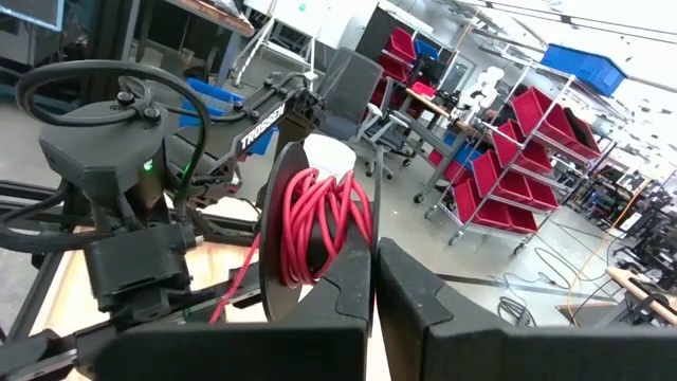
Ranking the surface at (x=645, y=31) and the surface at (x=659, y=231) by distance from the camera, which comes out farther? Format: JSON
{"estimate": "surface at (x=659, y=231)"}
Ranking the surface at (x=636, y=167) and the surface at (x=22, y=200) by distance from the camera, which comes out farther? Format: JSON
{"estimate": "surface at (x=636, y=167)"}
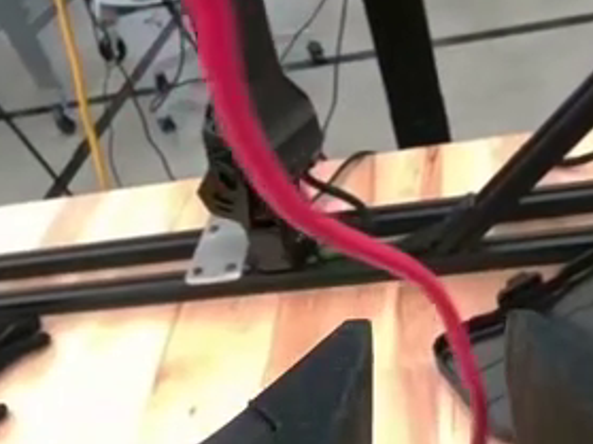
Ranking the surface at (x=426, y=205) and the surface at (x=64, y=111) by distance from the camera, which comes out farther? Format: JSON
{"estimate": "surface at (x=64, y=111)"}
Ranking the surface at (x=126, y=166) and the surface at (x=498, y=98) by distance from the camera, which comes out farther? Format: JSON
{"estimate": "surface at (x=126, y=166)"}
